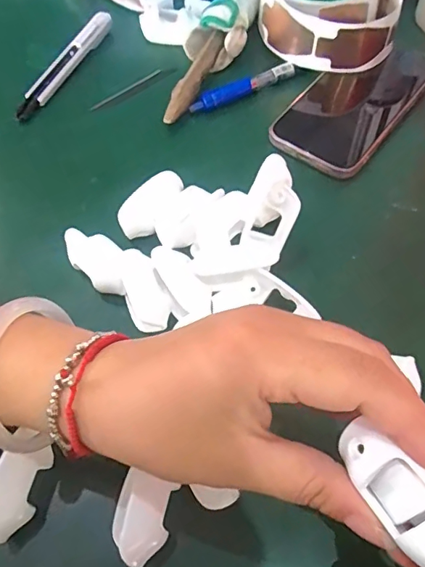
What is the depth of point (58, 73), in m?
0.391
